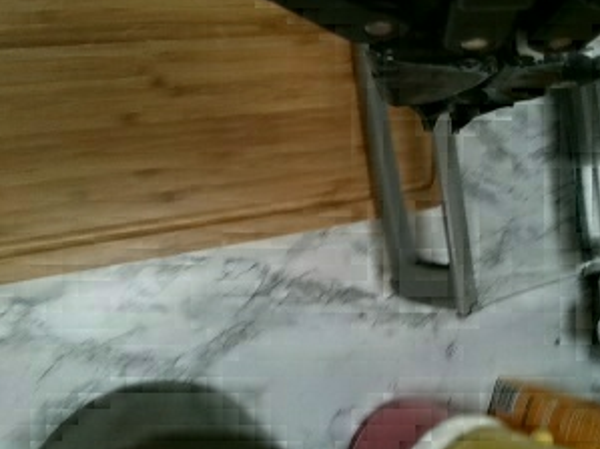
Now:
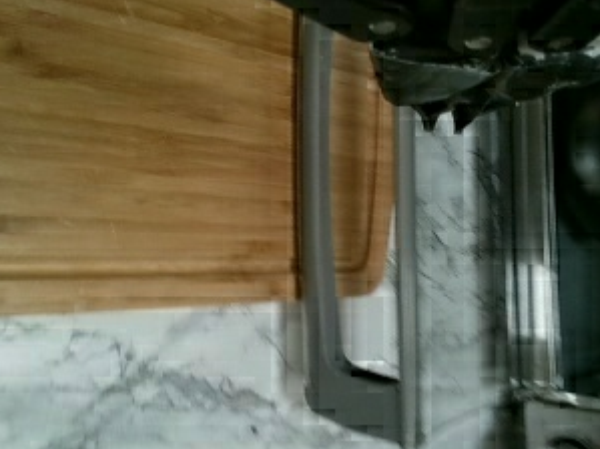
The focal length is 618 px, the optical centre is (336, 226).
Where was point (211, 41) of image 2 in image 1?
[282, 38]
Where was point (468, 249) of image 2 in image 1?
[536, 153]
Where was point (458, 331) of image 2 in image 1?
[533, 225]
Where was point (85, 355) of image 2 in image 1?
[236, 273]
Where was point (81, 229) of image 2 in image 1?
[217, 191]
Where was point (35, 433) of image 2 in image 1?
[214, 324]
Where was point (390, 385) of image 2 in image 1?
[448, 271]
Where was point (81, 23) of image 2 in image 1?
[191, 52]
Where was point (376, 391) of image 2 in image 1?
[440, 277]
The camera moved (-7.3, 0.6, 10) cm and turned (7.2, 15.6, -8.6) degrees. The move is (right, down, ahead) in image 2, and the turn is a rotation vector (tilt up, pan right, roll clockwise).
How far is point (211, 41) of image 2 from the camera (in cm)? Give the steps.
Same point in image 1: (282, 38)
Lens distortion: small
Corrected for the turn = (282, 38) rotated by (-7.2, -15.6, 8.6) degrees = (133, 93)
Disparity in x = 133 - 211 = -78 px
Pixels from centre = 133 - 336 = -203 px
Depth = (focal length * move right - pixels from centre * move ahead) / disparity = (618 * (-7.3) - (-203) * 10) / (-78) = (-4511.4 - (-2030)) / (-78) = -2481.4 / (-78) = 31.8 cm
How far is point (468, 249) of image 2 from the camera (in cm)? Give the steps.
Same point in image 1: (536, 153)
Lens distortion: small
Corrected for the turn = (536, 153) rotated by (-7.2, -15.6, 8.6) degrees = (364, 250)
Disparity in x = 364 - 468 = -104 px
Pixels from centre = 364 - 336 = 28 px
Depth = (focal length * move right - pixels from centre * move ahead) / disparity = (618 * (-7.3) - 28 * 10) / (-104) = (-4511.4 - 280) / (-104) = -4791.4 / (-104) = 46.1 cm
